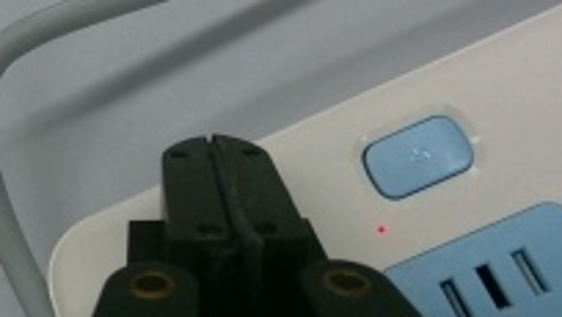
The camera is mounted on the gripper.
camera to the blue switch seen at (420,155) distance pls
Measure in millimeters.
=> 115 millimeters.
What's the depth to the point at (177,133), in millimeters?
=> 149 millimeters.
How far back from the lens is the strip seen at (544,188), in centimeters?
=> 11.3 centimeters.
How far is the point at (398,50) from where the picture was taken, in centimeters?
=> 15.3 centimeters.
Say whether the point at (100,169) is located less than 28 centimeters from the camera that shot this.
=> Yes.
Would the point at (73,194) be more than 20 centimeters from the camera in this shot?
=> No.
